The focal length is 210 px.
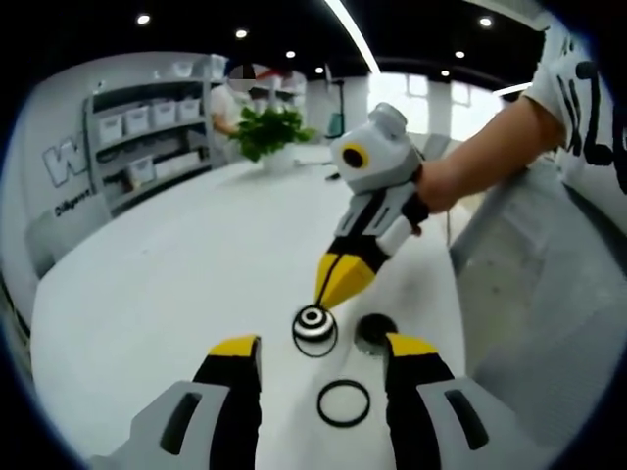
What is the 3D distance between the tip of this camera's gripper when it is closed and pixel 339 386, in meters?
0.076

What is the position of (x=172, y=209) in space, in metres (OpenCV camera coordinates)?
(-0.501, -0.108, 0.583)

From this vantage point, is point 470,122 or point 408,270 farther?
point 470,122

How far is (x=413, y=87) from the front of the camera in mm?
3524

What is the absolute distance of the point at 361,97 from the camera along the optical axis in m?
4.126

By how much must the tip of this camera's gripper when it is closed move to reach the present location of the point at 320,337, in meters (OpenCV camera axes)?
(-0.001, 0.034, 0.069)

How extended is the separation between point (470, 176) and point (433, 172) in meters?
0.059

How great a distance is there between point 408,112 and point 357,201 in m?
5.152

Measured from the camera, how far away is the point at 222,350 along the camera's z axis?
0.083 meters

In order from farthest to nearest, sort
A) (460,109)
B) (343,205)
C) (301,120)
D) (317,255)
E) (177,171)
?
(460,109) → (177,171) → (301,120) → (343,205) → (317,255)

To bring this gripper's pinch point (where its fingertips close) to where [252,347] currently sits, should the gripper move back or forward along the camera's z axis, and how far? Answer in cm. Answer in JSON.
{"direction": "back", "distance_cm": 2.5}

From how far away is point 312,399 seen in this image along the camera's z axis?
0.449 ft

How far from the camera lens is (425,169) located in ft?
0.618

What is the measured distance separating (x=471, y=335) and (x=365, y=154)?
3.854 feet

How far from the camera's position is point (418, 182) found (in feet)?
0.610

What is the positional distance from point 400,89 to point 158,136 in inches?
193.88

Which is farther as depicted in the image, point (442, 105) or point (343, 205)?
point (442, 105)

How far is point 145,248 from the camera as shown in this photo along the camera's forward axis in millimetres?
364

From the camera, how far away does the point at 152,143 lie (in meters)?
1.742

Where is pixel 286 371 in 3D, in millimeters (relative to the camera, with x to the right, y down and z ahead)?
(-29, 120, 162)

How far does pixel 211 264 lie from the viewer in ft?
1.009

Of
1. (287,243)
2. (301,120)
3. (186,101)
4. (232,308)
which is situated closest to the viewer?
(232,308)

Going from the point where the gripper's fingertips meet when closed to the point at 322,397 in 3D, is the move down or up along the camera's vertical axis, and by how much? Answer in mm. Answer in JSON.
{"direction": "down", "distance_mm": 73}

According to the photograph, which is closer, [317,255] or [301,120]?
[317,255]

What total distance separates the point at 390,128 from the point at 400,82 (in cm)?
533.0

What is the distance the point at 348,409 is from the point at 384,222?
16.0 cm

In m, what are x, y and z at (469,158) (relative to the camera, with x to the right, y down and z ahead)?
(0.179, -0.098, 0.184)
